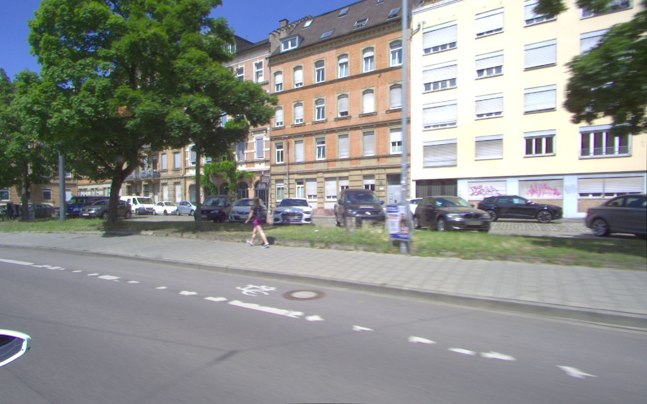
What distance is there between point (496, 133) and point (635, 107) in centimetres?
1578

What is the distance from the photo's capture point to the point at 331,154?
29.3 meters

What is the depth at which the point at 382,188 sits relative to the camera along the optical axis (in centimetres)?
2688

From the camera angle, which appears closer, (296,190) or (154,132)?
(154,132)

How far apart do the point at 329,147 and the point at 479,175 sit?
41.0ft

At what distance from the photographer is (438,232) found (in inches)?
521

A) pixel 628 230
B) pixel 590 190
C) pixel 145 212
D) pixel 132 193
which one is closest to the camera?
pixel 628 230

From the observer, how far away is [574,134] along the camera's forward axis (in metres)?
20.5

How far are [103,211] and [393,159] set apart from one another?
22.9m

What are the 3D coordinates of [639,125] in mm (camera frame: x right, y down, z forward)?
(8381, -2112, 8783)

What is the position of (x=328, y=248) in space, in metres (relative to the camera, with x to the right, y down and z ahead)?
(0.13, 1.15, 9.84)

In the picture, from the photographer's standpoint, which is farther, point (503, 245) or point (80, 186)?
point (80, 186)

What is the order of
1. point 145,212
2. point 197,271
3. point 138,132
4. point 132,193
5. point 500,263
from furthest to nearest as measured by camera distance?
point 132,193 → point 145,212 → point 138,132 → point 197,271 → point 500,263

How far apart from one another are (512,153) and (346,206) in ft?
48.3

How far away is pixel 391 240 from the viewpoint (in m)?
8.75

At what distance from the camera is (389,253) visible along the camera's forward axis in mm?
8719

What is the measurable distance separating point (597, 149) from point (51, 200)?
67690 millimetres

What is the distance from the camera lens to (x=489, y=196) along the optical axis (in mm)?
23071

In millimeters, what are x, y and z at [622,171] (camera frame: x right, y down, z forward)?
(17462, -2071, 19366)

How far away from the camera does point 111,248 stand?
1184 cm

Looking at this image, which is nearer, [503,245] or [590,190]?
[503,245]

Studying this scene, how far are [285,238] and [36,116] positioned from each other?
9953 millimetres

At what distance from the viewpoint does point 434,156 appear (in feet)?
81.6
